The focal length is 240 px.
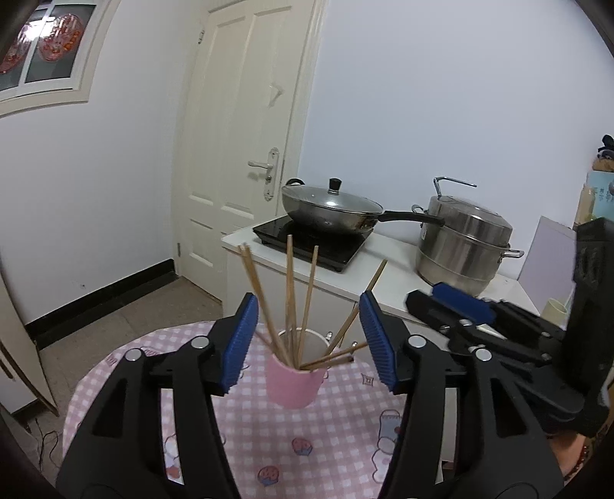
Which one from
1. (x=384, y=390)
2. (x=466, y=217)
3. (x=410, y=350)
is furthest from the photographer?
(x=466, y=217)

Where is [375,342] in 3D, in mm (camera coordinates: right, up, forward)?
(28, -45, 91)

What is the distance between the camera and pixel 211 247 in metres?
1.404

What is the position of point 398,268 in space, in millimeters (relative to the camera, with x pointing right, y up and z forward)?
(261, -93, 657)

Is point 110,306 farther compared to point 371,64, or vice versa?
point 110,306

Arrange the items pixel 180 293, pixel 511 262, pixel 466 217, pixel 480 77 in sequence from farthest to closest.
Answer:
pixel 180 293, pixel 511 262, pixel 480 77, pixel 466 217

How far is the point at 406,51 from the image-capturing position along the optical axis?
0.668 metres

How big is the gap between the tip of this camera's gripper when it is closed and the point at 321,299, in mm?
426

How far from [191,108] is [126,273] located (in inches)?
46.77

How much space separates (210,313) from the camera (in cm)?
136.7

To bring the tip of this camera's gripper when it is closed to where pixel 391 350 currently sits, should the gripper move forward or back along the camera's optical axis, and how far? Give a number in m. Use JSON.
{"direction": "back", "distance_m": 0.052}

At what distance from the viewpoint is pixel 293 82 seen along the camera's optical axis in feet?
2.970

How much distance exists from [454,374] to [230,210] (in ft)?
4.254

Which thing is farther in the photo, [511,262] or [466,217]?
[511,262]

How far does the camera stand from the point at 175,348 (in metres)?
0.339

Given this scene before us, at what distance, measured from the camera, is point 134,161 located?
112.7 cm

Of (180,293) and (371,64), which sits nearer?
(371,64)

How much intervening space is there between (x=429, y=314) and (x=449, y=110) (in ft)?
2.886

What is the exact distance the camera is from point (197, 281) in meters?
1.571

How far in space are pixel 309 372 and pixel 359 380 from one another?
161 mm

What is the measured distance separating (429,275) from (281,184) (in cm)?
74.6

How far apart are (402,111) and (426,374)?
928mm

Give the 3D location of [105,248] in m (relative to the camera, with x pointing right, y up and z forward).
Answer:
(-1.286, -0.078, 1.083)

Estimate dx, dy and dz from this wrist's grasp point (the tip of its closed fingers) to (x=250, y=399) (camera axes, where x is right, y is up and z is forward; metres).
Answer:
(-0.087, -0.209, 0.157)

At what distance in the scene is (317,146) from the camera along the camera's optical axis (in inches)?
37.29

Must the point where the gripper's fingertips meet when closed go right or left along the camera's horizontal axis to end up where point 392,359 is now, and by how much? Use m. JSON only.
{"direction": "right", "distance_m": 0.030}

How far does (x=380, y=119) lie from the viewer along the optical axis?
80.9cm
